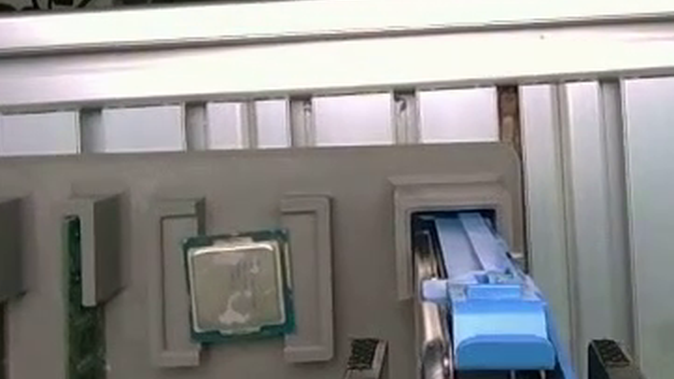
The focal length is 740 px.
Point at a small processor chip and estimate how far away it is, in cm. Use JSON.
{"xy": [239, 286], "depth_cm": 25.9}
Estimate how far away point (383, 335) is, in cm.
27.3
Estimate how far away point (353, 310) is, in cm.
27.1
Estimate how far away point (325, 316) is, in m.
0.263
